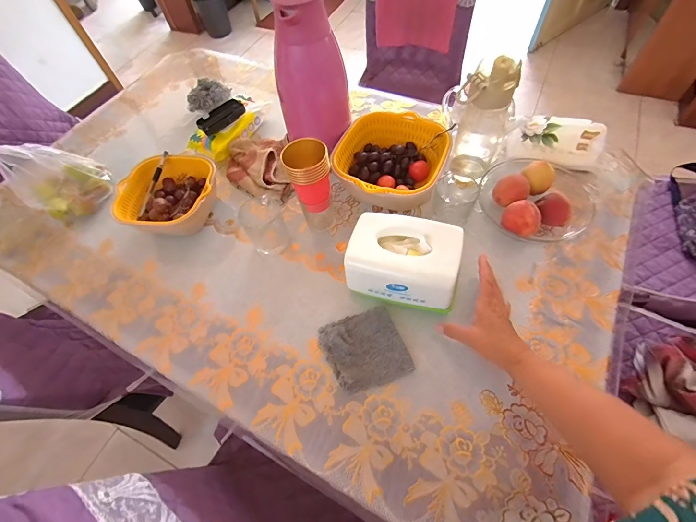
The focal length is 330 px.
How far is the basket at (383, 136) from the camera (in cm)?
65.2
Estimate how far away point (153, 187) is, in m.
0.65
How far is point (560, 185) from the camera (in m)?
0.57
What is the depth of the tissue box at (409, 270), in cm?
53.3
